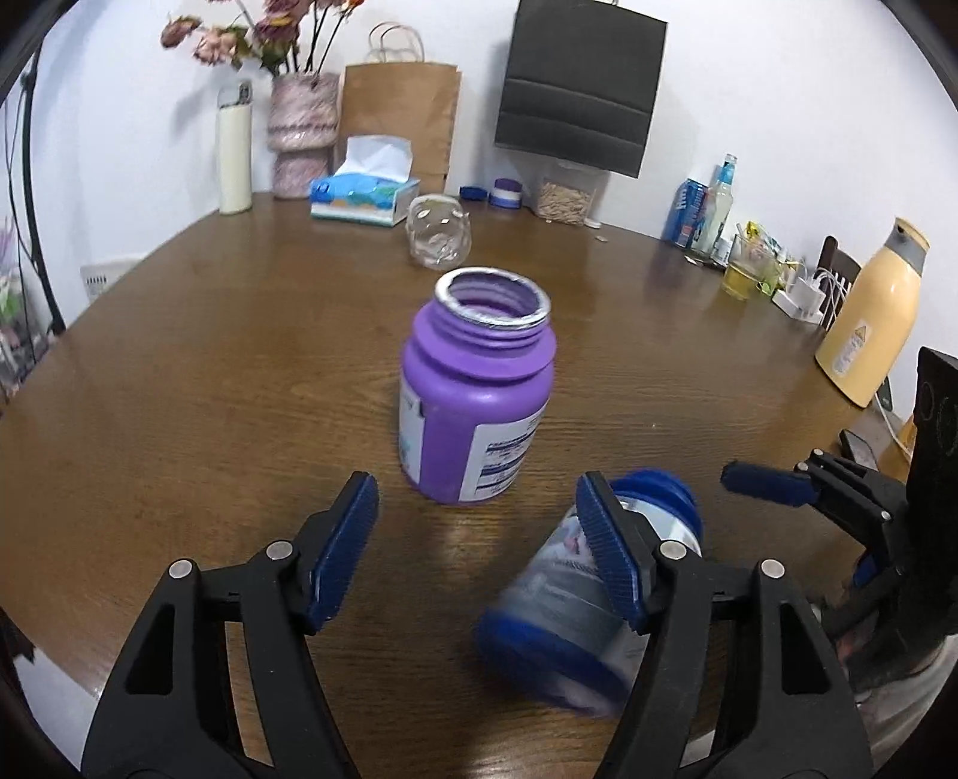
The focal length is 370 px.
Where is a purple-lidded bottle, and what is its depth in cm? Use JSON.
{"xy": [480, 347], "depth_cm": 12.2}
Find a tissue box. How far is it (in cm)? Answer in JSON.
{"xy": [364, 198], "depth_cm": 43.2}
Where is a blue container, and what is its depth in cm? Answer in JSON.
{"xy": [554, 634], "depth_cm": 8.3}
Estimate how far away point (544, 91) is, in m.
0.443
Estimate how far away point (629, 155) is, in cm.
49.6
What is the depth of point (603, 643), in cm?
7.7
